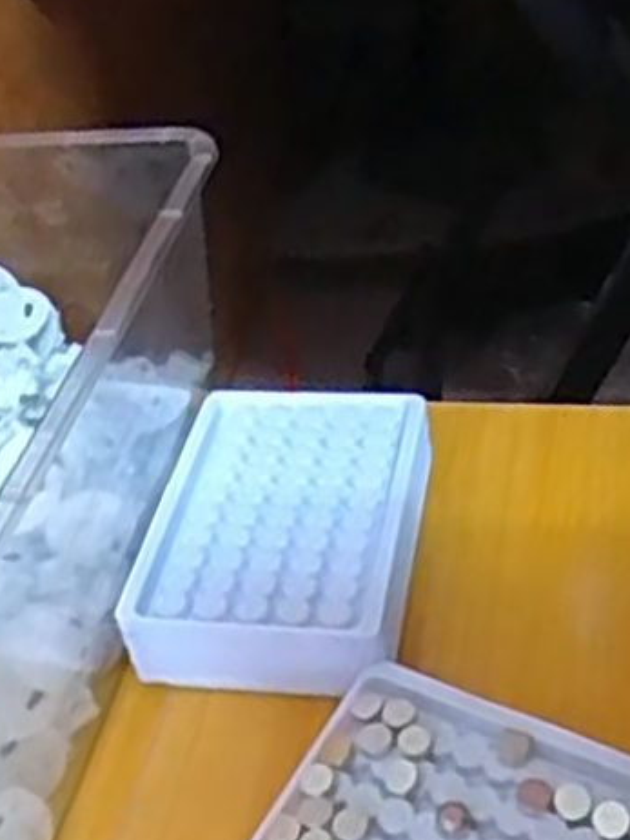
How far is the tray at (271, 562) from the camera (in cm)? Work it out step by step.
Edge pixels: (142, 540), (419, 538)
Actual size ~ 11.2 cm
Apparent size = sqrt((419 - 142)**2 + (540 - 538)**2) = 277 px
Focal length ~ 1240 px
Distance = focal length * actual size / apparent size = 1240 * 11.2 / 277 = 50.1 cm
